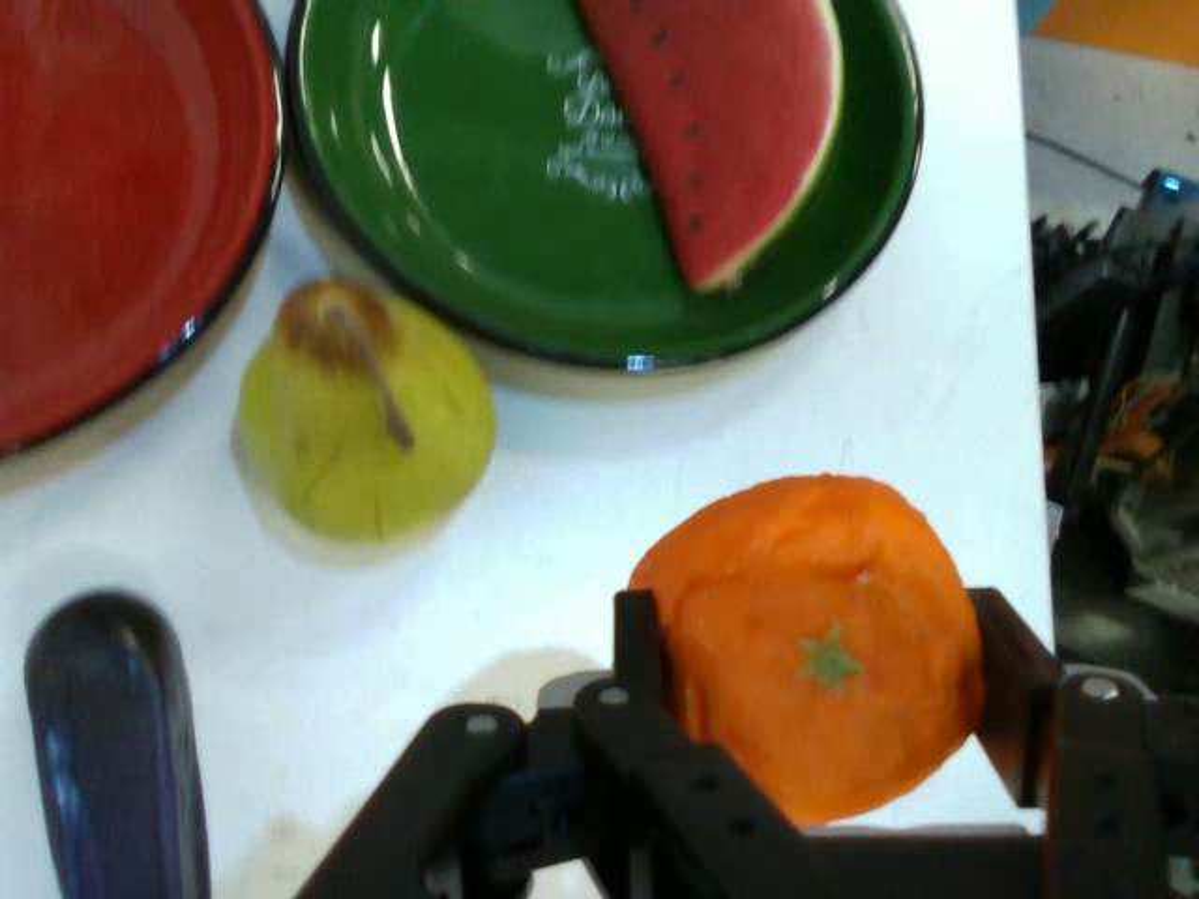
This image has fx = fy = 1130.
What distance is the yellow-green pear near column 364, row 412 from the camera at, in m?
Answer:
0.307
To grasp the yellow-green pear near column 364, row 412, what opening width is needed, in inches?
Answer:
2.9
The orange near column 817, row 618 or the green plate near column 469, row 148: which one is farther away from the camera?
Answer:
green plate
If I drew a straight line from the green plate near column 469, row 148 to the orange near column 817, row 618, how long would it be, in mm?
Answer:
294
